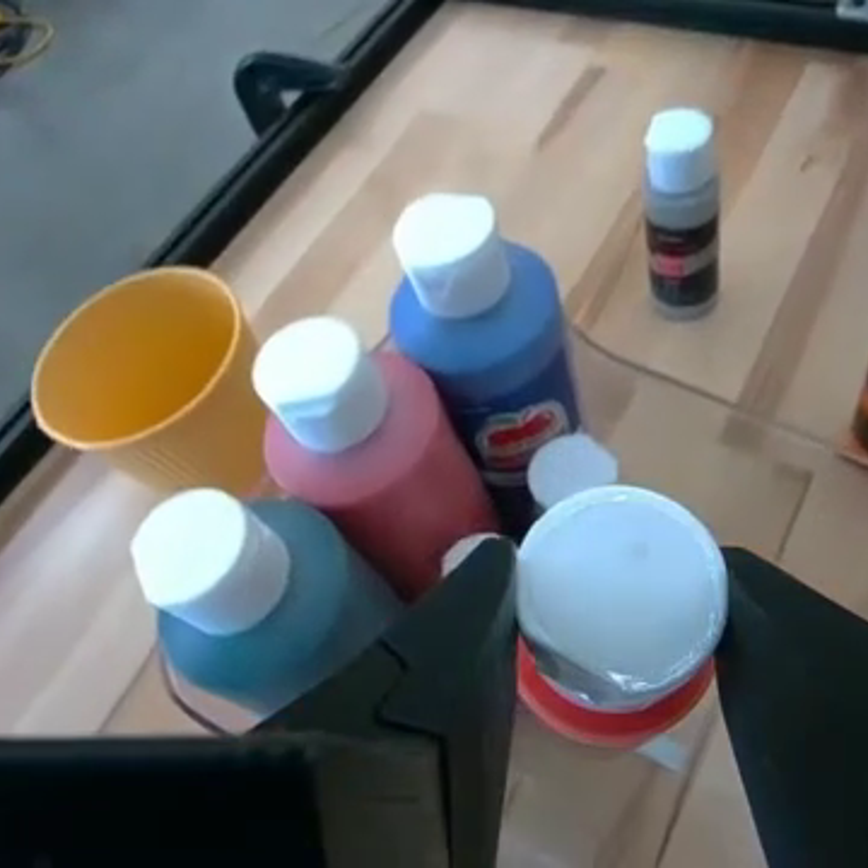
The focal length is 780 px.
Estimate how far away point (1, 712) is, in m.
0.34
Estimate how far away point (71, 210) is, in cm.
196.8
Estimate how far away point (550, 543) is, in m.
0.10
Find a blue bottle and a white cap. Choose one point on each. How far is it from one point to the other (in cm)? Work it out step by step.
Blue bottle: pixel (478, 326), depth ≈ 21.3 cm
White cap: pixel (210, 555), depth ≈ 16.3 cm
Gap across the image ≈ 7.6 cm
Depth gap = 21.3 − 16.3 = 5.0 cm
Total distance = √(gap across the image² + depth gap²) = √(7.6² + 5.0²) = 9.1 cm
